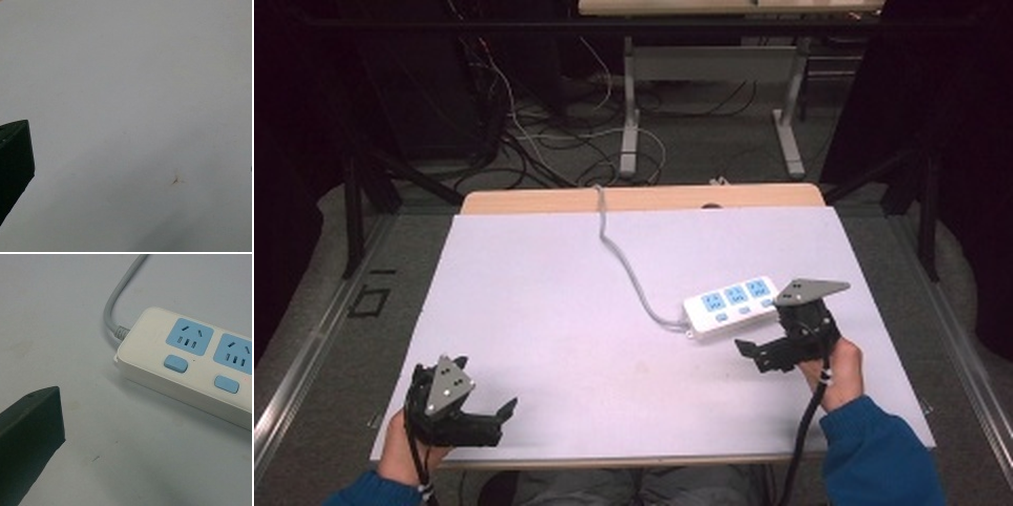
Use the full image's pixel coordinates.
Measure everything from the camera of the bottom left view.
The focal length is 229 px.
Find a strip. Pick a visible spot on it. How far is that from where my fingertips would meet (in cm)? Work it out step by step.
Where the fingertips would meet: pixel (169, 392), depth: about 11.2 cm
Strip: pixel (224, 369), depth: about 18.2 cm
Forward = object depth - fingertip depth = 18.2 - 11.2 = 7.0 cm
Right of the fingertips: about 4.9 cm
Down from the fingertips: about -1.5 cm
Straight-line distance = sqrt(forward^2 + right^2 + down^2) = sqrt(7.0^2 + 4.9^2 + (-1.5)^2) = 8.7 cm
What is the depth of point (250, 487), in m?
0.164
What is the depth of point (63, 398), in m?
0.199
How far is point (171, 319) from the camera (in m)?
0.209
